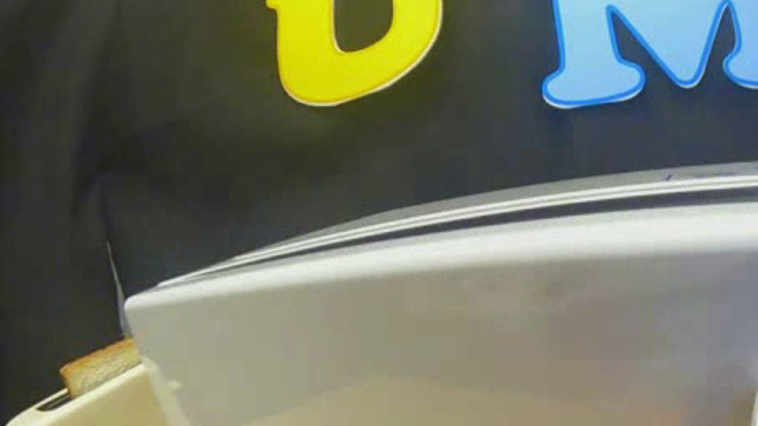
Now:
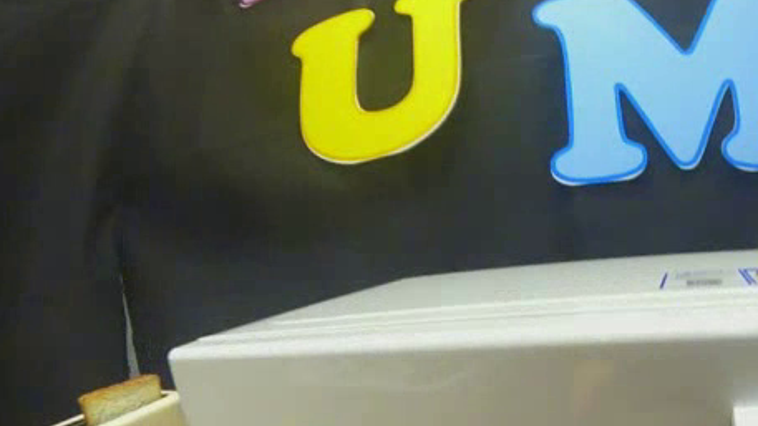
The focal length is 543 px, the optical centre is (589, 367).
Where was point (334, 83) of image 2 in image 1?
[311, 29]
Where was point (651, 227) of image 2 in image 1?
[653, 149]
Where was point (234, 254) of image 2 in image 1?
[219, 211]
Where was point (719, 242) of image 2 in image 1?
[726, 158]
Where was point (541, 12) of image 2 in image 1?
out of view
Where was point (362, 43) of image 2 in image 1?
out of view
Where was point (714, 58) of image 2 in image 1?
out of view
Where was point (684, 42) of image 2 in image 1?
out of view
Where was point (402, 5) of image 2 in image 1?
out of view
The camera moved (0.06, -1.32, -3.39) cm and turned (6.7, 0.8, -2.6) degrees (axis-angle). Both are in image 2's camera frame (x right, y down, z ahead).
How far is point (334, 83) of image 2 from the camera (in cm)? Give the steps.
In image 1: (311, 29)
Lens distortion: too large to triangulate
Estimated depth ≈ 61.9 cm
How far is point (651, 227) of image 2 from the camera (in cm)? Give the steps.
In image 1: (653, 149)
Lens distortion: too large to triangulate
Estimated depth ≈ 60.7 cm
